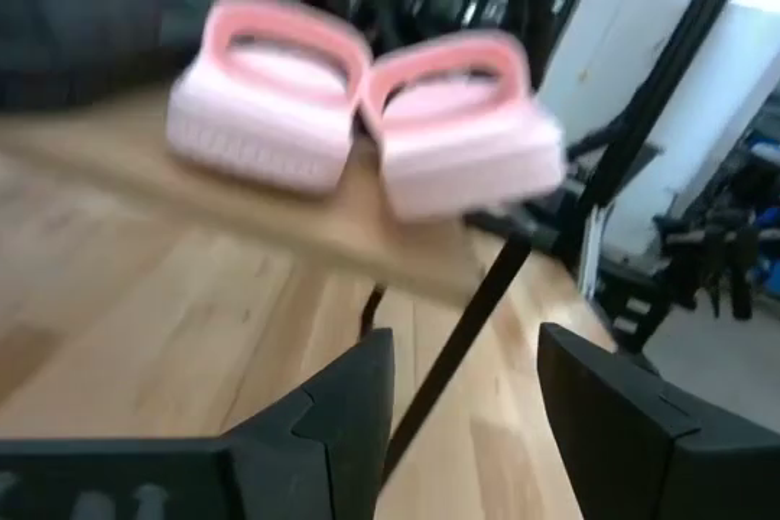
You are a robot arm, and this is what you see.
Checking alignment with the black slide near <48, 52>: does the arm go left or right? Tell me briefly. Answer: Should be left.
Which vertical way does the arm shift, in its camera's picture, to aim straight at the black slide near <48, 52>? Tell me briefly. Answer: Up in the wrist-cam view.
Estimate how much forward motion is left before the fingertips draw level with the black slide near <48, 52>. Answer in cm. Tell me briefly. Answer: Approximately 7.8 cm.
